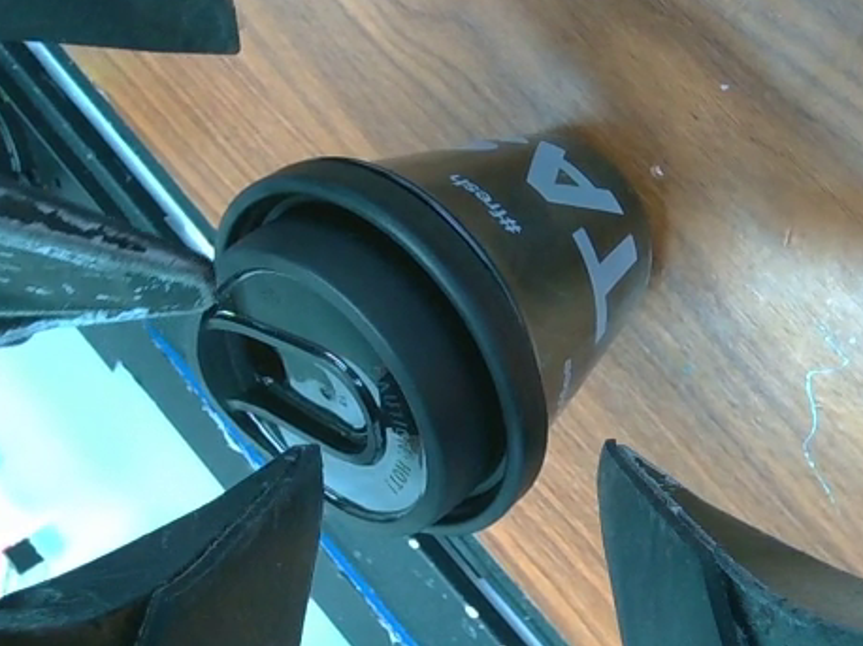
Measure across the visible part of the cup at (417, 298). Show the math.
Actual span ≈ 8.3 cm
Edge pixels: (238, 196), (577, 390)
Span in the image = √((577 − 238)² + (390 − 196)²) = 391 px
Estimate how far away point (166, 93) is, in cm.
31.7
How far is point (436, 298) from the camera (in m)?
0.138
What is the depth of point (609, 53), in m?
0.200
